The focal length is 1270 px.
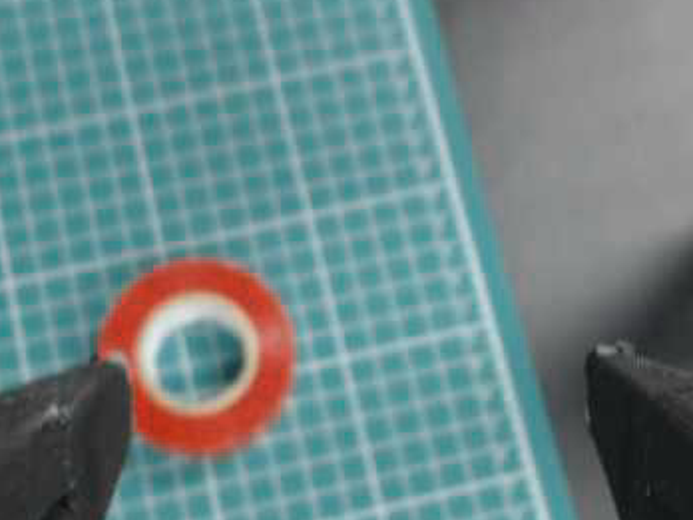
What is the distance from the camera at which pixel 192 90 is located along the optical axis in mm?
446

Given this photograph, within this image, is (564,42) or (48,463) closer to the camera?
(48,463)

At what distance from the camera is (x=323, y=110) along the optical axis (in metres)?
0.445

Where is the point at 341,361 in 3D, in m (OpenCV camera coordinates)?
(-0.002, 0.034, 0.418)

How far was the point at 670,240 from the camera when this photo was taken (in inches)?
17.16

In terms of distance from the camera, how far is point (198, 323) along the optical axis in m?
0.419

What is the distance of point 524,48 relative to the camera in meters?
0.456

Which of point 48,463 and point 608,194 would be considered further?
point 608,194

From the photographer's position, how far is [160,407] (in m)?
0.394

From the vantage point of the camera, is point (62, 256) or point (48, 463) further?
point (62, 256)

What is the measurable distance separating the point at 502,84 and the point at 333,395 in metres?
0.128

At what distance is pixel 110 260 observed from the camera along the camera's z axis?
0.427 meters

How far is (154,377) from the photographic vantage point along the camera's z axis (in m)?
0.405

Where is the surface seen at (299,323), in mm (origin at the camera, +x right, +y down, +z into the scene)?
(-16, 21, 421)

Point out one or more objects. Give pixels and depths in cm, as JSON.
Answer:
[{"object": "tape", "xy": [196, 359], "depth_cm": 41.5}]

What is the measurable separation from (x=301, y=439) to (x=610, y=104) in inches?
6.37

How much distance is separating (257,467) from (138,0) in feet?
0.562

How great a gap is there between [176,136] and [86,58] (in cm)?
4.3
